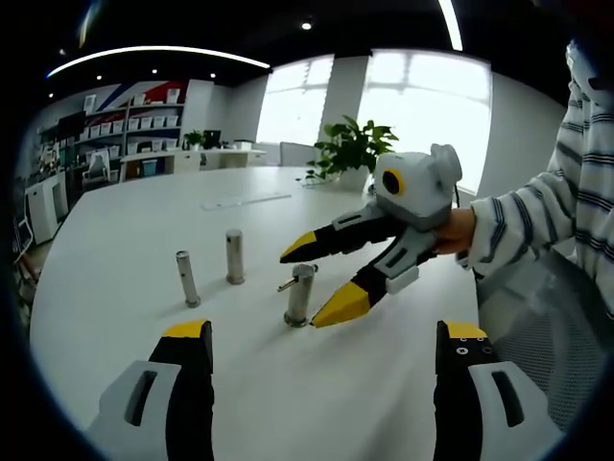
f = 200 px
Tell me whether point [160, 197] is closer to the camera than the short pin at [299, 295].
no

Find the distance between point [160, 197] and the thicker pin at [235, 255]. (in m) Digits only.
0.46

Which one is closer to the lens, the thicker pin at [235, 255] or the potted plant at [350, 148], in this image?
thicker pin

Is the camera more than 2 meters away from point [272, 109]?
yes

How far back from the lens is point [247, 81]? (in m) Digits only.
3.89

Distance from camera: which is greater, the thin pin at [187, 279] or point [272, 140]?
point [272, 140]

